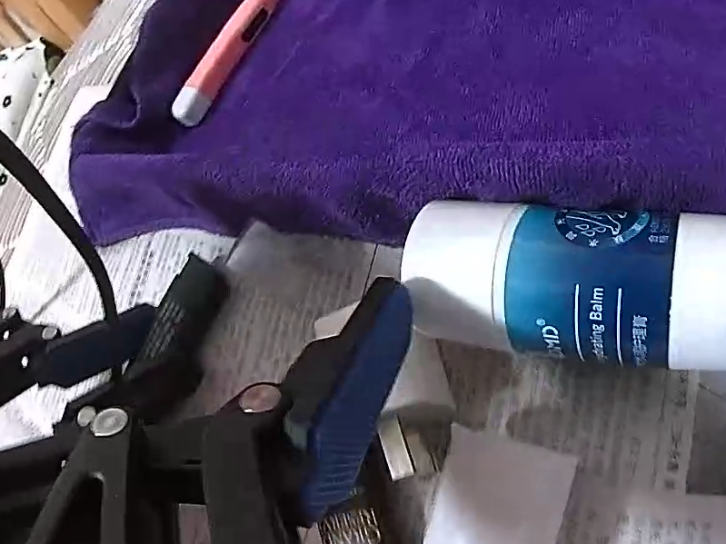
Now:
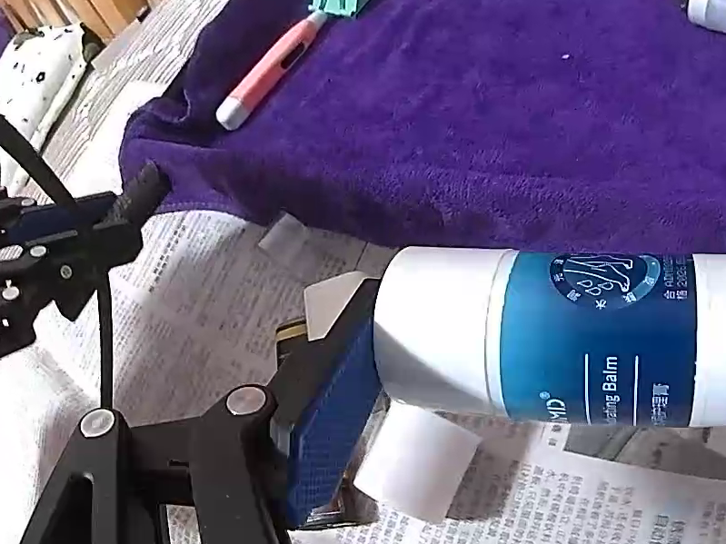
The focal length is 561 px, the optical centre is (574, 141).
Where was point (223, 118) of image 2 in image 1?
[181, 112]
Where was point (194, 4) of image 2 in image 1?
out of view
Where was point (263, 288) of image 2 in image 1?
[255, 322]
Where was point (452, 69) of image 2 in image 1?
[453, 12]
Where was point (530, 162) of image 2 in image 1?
[576, 117]
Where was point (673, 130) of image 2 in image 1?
out of view
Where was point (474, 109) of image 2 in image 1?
[491, 58]
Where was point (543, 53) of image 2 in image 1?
out of view
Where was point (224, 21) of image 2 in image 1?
out of view
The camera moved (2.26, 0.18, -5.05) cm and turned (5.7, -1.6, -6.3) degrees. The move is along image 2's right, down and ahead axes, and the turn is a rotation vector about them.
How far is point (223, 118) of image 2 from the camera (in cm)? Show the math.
In image 1: (181, 112)
Lens distortion: too large to triangulate
Depth: about 25.4 cm
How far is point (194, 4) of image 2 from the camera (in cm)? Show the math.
In image 1: out of view, so can't triangulate
Depth: about 38.5 cm
